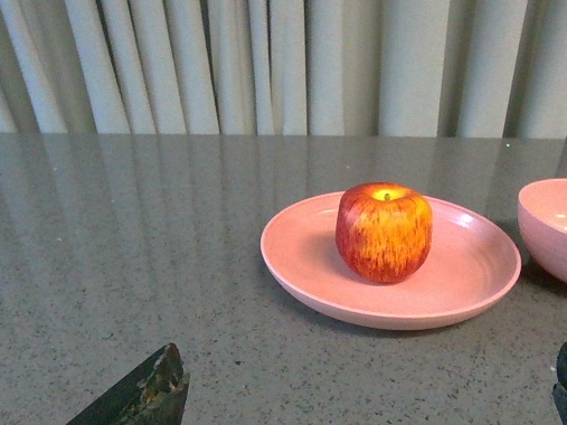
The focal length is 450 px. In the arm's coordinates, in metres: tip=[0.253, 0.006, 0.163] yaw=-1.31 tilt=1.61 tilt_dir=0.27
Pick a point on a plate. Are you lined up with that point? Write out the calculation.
Plate: pixel (456, 284)
Going straight down, the gripper lands: below the image
Gap right in the image ≈ 0.095 m
Gap up in the image ≈ 0.206 m
Image right, in the arm's axes = (cos(yaw), sin(yaw)) = (cos(-1.31), sin(-1.31)) = (0.258, -0.966)
Image up, in the arm's axes = (-sin(yaw), cos(yaw)) = (0.966, 0.258)
Move = gap right × image right + gap up × image up = 0.095 × (0.258, -0.966) + 0.206 × (0.966, 0.258) = (0.224, -0.039) m
Goal = tip + move = (0.253, 0.006) + (0.224, -0.039) = (0.477, -0.033) m
Length of the move = √(0.224² + (-0.039)²) = 0.227 m
Lined up (within 0.02 m)? 0.227 ≥ 0.02, so no
